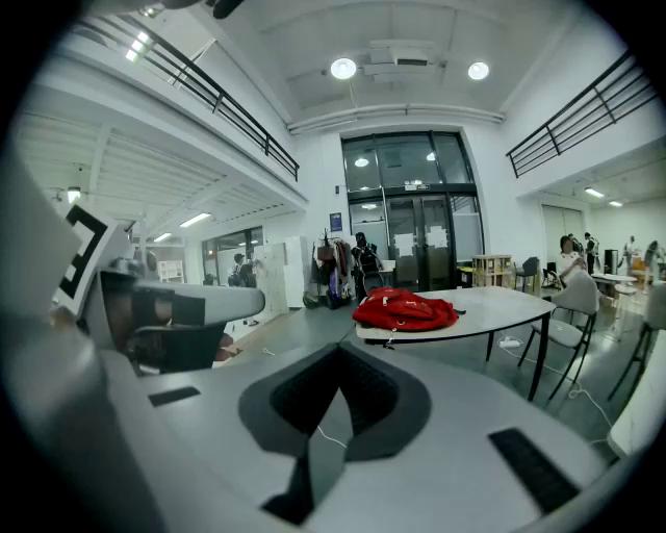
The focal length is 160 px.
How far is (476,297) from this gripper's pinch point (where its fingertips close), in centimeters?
116.5

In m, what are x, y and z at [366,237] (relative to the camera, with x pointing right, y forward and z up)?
(0.665, 3.839, 0.682)

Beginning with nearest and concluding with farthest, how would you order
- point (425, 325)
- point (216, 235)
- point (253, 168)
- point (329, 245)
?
point (425, 325), point (253, 168), point (329, 245), point (216, 235)

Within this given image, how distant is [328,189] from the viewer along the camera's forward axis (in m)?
3.629

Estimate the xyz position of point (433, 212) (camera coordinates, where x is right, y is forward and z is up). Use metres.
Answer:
(2.304, 3.455, 1.297)

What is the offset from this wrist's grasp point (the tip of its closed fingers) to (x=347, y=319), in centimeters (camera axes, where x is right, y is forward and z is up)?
(12.4, 244.4, -84.8)

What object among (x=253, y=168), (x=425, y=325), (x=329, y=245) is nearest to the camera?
(x=425, y=325)

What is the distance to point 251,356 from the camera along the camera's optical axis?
1.612 metres

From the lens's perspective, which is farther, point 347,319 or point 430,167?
point 430,167

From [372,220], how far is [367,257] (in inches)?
69.47

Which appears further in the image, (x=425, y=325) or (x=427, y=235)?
(x=427, y=235)

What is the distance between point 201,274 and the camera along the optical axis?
190.78 inches

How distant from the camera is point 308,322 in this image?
2636 millimetres

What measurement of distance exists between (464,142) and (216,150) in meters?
5.467

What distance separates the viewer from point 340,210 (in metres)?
3.593

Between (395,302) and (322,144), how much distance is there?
14.845 ft

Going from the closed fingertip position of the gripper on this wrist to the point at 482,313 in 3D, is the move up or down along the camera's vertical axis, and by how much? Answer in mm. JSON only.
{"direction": "down", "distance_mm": 188}

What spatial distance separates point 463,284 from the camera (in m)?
3.280

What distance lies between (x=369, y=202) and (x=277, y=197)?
7.281 feet

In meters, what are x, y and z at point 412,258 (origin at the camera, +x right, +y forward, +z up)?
(1.768, 3.637, 0.161)

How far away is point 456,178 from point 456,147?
3.445 feet

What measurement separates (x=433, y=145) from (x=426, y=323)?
4.943 m

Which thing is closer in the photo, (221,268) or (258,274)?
(258,274)

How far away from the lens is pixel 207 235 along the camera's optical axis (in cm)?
485.2

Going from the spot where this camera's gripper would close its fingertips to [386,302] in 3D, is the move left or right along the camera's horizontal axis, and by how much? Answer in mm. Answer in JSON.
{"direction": "right", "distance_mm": 215}

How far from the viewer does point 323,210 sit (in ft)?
12.072

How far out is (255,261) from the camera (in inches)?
146.53
